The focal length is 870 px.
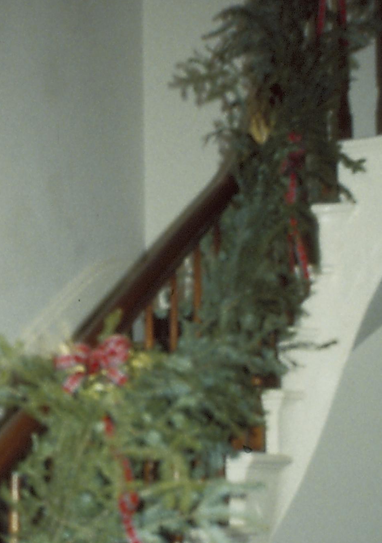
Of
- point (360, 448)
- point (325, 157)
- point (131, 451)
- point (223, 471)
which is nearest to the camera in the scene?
point (131, 451)

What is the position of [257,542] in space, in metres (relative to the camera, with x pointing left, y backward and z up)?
(-0.20, -2.50, -0.79)

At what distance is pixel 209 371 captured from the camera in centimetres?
211

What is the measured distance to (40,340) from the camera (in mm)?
3712

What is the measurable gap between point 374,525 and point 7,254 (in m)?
1.95

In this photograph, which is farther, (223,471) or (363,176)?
(363,176)

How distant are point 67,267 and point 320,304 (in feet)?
4.97

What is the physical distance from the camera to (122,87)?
15.4 ft

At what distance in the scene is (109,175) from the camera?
448 centimetres

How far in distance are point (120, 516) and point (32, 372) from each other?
1.18 feet

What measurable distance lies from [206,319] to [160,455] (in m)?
0.65

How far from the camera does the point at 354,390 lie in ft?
12.8

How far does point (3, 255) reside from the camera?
3.60 metres

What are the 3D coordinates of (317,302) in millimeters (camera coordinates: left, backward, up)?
(-415, -2939, -110)

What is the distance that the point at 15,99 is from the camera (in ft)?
12.4

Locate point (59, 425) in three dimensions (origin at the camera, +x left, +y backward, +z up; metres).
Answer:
(0.27, -1.75, -0.31)

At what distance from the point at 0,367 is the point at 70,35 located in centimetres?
279

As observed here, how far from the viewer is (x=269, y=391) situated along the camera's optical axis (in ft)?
8.91

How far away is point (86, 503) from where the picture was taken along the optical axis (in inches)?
67.6

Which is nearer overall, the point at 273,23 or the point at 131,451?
the point at 131,451

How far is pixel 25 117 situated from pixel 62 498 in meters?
2.45

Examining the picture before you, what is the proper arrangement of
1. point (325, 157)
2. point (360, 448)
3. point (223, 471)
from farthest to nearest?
point (360, 448)
point (325, 157)
point (223, 471)

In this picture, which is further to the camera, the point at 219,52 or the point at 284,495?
the point at 219,52
